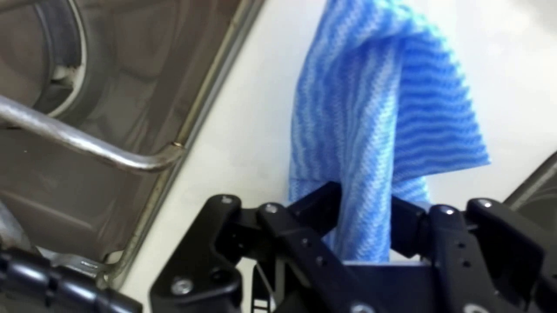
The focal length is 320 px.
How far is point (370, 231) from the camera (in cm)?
11.6
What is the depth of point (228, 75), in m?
0.152
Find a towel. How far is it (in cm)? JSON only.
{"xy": [320, 108], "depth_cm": 13.9}
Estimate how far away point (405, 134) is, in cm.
14.2
